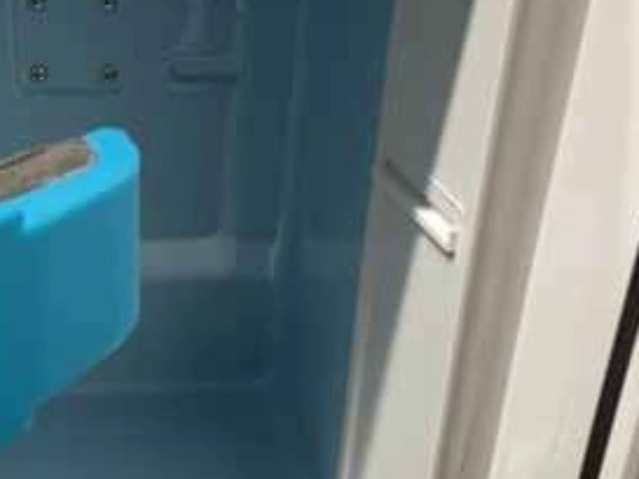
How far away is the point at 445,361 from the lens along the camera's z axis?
29.4 cm

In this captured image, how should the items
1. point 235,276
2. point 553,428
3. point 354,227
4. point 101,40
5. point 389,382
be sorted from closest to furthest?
point 553,428 → point 389,382 → point 354,227 → point 101,40 → point 235,276

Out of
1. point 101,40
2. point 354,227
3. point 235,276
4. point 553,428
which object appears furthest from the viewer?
point 235,276

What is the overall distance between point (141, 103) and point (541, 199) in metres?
0.233

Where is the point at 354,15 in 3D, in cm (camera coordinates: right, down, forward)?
(1.1, -7.9, 38.0)

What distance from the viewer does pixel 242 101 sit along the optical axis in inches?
18.27

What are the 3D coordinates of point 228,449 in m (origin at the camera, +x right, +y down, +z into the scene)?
(-0.040, 0.096, 0.457)

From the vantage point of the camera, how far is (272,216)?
486 millimetres

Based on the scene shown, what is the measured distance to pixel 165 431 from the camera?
0.467 metres

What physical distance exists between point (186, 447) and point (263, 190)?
12.5cm

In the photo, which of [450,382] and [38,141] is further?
[38,141]

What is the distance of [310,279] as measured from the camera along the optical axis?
17.46 inches

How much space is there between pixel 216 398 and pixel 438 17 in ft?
0.828

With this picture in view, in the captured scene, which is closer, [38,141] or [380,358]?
[380,358]

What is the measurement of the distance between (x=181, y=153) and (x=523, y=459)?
9.42 inches

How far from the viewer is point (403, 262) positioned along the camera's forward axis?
0.326 metres

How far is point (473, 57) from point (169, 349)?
26.6 centimetres

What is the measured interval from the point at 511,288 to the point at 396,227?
59mm

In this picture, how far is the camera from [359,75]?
1.235 ft

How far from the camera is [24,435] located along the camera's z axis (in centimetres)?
45.3

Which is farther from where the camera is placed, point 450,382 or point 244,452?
point 244,452

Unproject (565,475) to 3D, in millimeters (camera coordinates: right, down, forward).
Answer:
(62, 61, 270)

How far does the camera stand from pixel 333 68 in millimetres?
407
